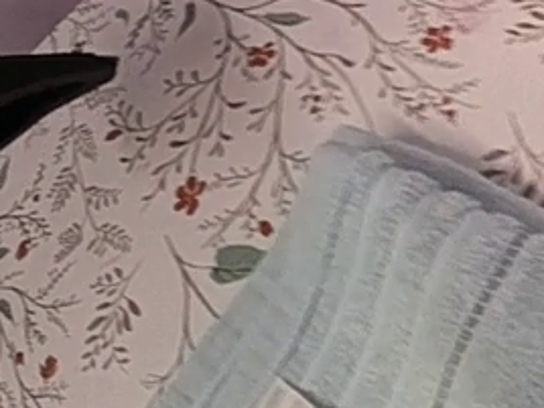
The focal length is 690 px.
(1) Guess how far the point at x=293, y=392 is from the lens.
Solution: 0.226m
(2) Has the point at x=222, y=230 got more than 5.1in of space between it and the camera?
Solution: yes
